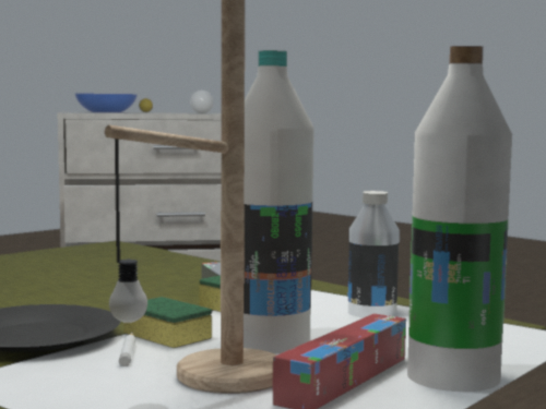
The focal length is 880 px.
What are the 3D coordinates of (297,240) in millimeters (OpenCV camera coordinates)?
(25, 37, 906)

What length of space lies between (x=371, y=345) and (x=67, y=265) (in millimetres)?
697

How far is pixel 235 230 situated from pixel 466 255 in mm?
210

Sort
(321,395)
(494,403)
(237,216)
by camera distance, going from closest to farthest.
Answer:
(321,395) → (237,216) → (494,403)

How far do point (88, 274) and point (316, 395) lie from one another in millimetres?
656

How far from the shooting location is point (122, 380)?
2.696ft

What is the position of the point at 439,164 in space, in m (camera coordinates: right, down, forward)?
(0.148, -0.036, 0.780)

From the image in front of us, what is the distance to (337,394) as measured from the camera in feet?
2.544

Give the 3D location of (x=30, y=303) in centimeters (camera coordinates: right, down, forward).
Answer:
(-31.0, 12.7, 112.5)

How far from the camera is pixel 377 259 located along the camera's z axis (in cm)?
105.3

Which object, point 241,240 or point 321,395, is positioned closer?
point 321,395

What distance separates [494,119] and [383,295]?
0.342 meters

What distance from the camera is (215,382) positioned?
30.82 inches

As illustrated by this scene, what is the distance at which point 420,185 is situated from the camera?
2.623 ft

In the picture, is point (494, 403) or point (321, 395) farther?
point (494, 403)

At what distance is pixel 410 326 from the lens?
2.721ft

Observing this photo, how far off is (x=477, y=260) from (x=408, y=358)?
0.122 m

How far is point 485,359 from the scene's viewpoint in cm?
79.6

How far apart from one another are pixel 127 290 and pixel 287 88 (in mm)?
293

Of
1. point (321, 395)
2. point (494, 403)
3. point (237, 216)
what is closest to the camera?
point (321, 395)

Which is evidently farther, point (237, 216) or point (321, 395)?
point (237, 216)

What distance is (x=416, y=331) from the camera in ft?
2.672

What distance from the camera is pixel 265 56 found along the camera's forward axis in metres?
0.905
